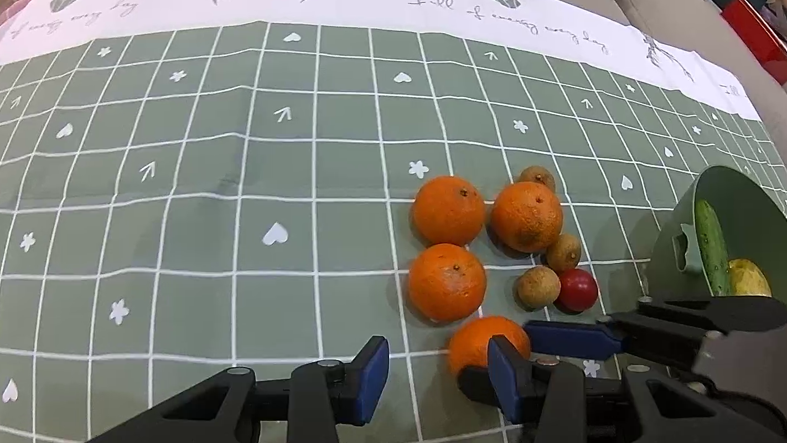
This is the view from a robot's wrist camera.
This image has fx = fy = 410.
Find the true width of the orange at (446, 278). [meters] Something like 0.042 meters.
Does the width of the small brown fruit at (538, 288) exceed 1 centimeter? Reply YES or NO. YES
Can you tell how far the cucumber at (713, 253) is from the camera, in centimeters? Depth: 25.8 centimeters.
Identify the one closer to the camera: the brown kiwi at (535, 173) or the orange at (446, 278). Looks like the orange.
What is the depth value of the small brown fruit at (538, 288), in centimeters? 24.3 centimeters or so.
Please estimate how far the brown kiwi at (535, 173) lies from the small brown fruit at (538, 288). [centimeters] Approximately 8.7 centimeters.
